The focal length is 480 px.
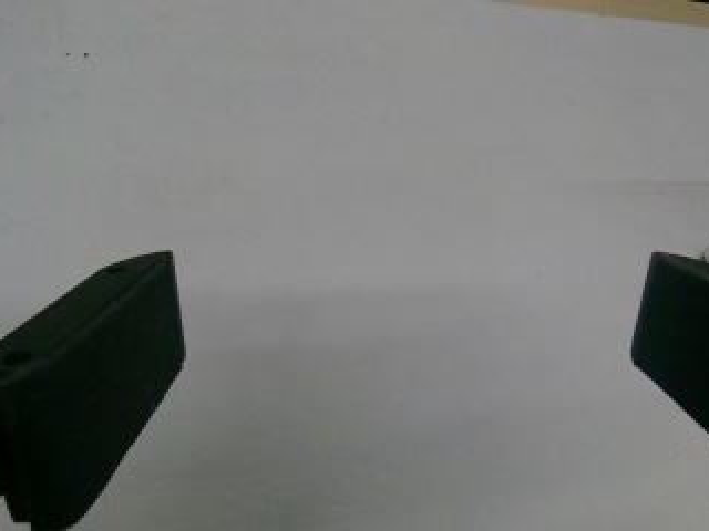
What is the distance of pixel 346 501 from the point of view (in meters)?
0.142

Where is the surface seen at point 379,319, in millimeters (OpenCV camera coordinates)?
(10, 20, 178)

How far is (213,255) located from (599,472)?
15.6 cm

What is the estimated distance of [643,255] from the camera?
0.221m

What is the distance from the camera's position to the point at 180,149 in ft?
0.679

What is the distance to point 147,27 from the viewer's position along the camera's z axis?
24.9 cm

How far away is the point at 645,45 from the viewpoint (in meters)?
0.346

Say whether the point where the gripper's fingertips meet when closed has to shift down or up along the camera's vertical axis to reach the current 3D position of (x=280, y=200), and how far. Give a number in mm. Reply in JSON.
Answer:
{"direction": "up", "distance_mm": 29}

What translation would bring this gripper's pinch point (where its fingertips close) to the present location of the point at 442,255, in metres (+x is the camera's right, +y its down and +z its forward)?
(0.022, -0.006, 0.089)

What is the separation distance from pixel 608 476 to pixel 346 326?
0.339 ft

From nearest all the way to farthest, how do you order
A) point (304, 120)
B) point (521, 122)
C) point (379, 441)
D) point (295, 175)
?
point (379, 441) → point (295, 175) → point (304, 120) → point (521, 122)

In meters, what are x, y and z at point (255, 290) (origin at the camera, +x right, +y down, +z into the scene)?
(-0.035, 0.009, 0.176)

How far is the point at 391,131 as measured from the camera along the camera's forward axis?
9.36 inches

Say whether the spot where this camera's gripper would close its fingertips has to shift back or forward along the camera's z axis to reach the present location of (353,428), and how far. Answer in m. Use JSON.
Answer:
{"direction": "forward", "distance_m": 0.043}

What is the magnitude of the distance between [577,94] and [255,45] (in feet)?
0.632

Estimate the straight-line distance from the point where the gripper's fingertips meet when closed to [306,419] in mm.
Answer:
70

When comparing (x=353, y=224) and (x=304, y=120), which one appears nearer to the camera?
(x=353, y=224)

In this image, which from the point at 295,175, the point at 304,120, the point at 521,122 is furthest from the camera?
the point at 521,122

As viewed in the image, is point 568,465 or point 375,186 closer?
point 568,465

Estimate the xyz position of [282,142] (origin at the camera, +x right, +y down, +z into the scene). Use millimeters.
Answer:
(-32, -56, 220)

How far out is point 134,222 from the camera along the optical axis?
0.183 meters

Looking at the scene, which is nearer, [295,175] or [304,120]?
[295,175]

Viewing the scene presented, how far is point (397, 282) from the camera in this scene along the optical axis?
189 millimetres

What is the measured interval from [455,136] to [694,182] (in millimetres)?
142

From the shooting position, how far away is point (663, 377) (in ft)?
0.296

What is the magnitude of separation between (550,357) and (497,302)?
29mm

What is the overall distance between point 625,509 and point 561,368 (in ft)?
0.164
